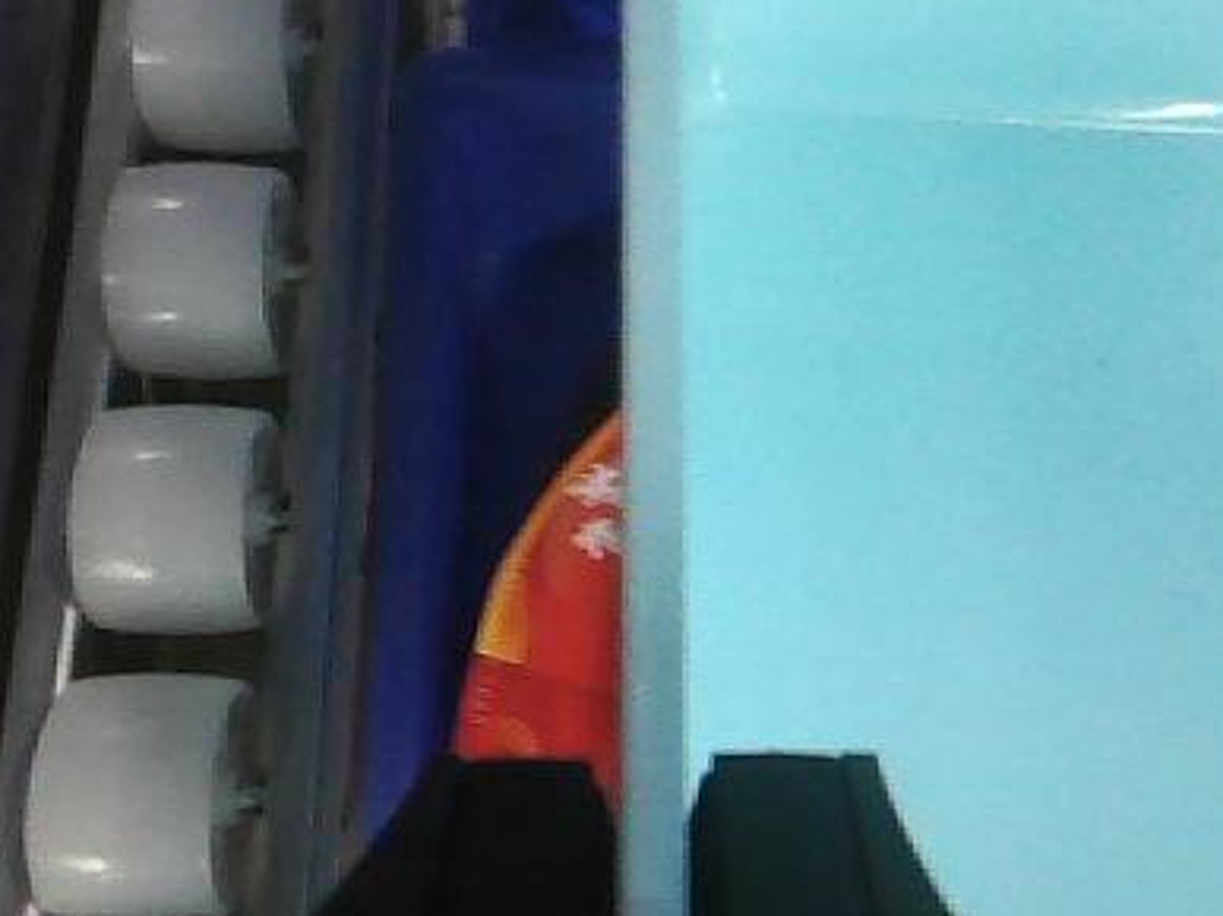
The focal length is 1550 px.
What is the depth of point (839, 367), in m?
0.222
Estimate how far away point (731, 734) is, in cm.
21.4
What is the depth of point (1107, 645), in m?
0.210
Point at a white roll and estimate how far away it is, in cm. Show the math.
Location: (169, 497)
Opposite edges: (72, 513), (270, 525)
Apparent span = sqrt((270 - 72)^2 + (525 - 513)^2) = 198 px
Actual span ≈ 3.1 cm
Distance from the camera = focal length * actual span / apparent span = 1550 * 3.1 / 198 = 24.3 cm
